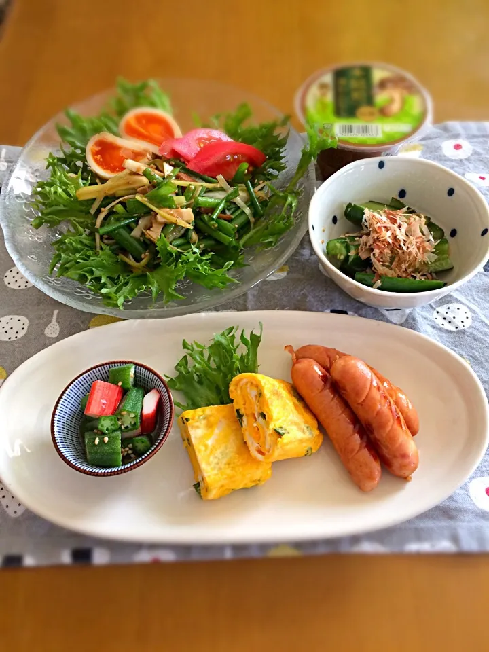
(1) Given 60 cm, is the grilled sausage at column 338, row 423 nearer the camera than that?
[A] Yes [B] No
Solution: [A] Yes
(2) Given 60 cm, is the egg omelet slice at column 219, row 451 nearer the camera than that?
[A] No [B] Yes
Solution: [B] Yes
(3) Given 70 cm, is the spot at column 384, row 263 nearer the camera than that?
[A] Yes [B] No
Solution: [A] Yes
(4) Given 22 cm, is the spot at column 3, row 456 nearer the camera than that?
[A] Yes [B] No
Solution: [B] No
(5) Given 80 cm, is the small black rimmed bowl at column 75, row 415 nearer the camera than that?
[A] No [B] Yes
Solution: [B] Yes
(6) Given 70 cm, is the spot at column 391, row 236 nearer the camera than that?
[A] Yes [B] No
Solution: [A] Yes
